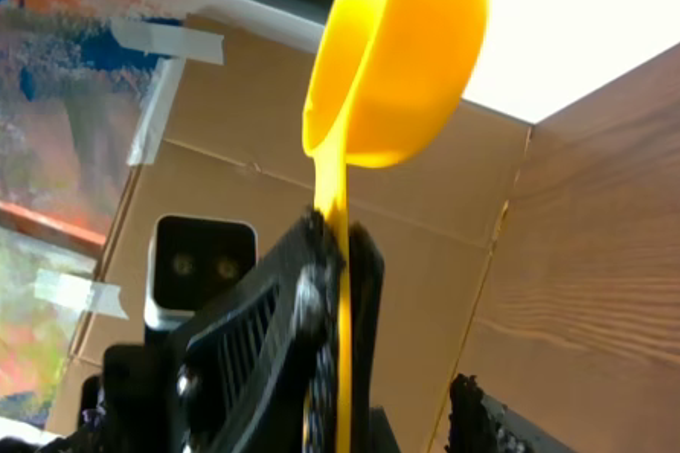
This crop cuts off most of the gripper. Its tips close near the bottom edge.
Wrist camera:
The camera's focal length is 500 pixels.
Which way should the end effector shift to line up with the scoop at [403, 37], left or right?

right

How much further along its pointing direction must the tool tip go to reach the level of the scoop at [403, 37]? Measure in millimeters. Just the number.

33

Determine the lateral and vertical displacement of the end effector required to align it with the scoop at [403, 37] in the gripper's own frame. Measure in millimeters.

right: 25, up: 71

